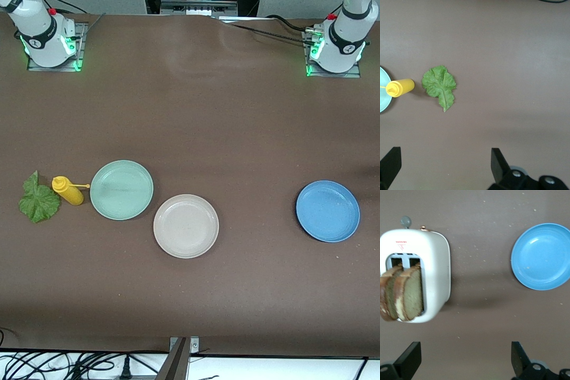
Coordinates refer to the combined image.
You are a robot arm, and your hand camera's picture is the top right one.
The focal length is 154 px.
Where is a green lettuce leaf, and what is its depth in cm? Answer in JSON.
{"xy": [440, 85], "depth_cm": 56.2}
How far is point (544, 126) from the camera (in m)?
0.596
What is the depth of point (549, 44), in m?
0.547
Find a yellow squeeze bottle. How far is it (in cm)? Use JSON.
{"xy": [400, 87], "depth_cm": 43.6}
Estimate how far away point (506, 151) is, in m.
0.613
